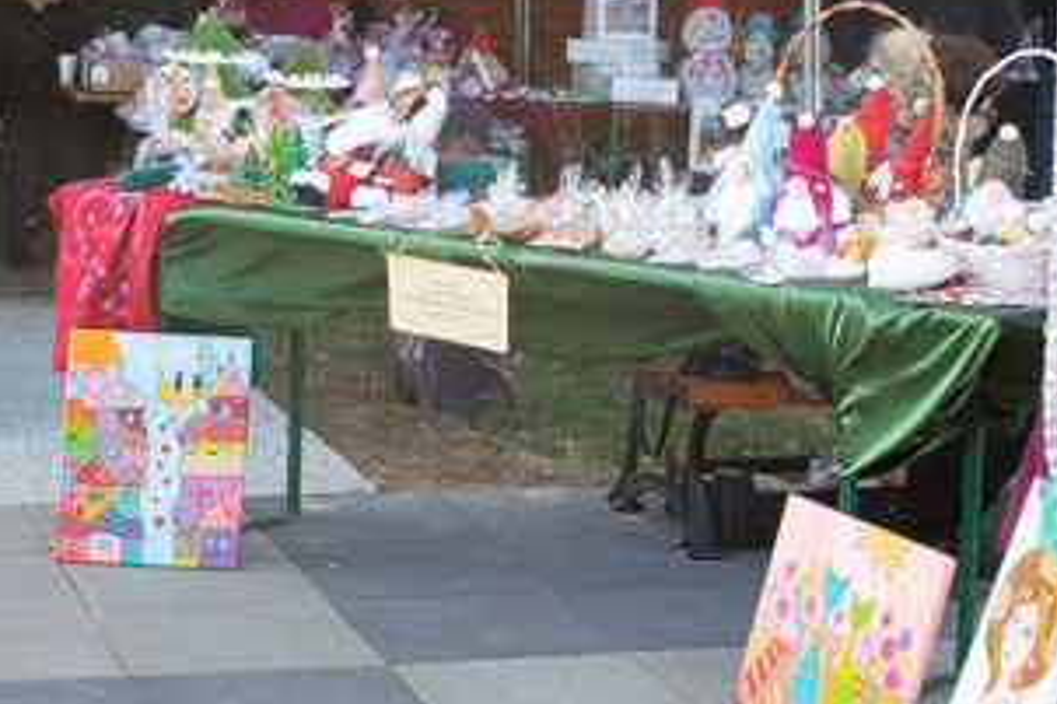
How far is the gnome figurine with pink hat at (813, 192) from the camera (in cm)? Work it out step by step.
Opposite edges: (816, 113), (785, 253)
Real span ~ 30.5 cm
Apparent span = sqrt((816 - 785)**2 + (253 - 113)**2) = 143 px
Focal length ~ 2480 px
Depth = focal length * real span / apparent span = 2480 * 30.5 / 143 = 529.0 cm
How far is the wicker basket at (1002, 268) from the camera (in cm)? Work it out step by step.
Opposite edges: (957, 275), (1048, 275)
Real span ~ 17.8 cm
Apparent span = 1048 - 957 = 91 px
Depth = focal length * real span / apparent span = 2480 * 17.8 / 91 = 485.1 cm
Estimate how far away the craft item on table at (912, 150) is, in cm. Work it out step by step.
Opposite edges: (922, 108), (892, 200)
Real span ~ 20.8 cm
Apparent span = sqrt((922 - 892)**2 + (200 - 108)**2) = 97 px
Depth = focal length * real span / apparent span = 2480 * 20.8 / 97 = 531.8 cm
